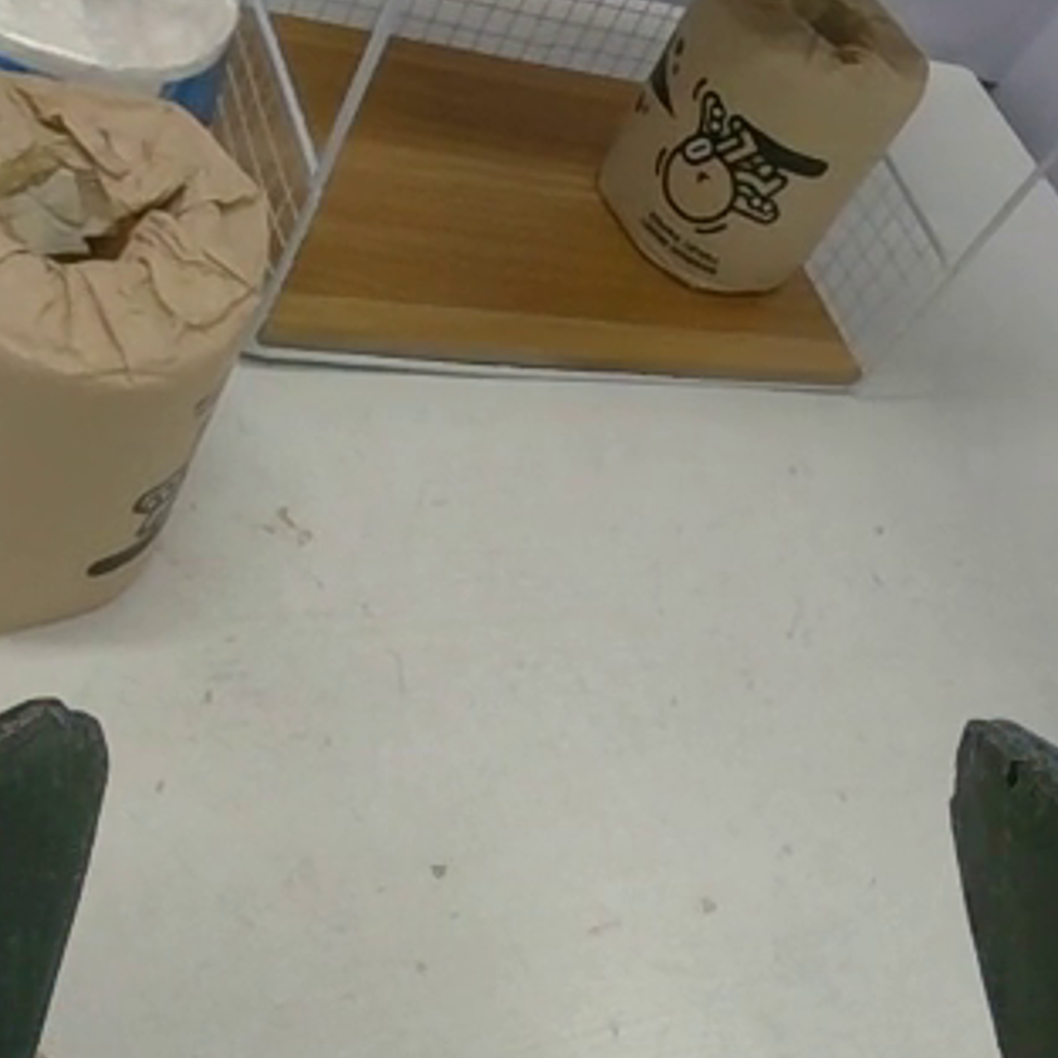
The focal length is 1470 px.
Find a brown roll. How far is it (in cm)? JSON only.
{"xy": [45, 272], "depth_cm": 34.7}
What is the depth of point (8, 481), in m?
0.37
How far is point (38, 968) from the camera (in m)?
0.13
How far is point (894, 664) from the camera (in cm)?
58.9
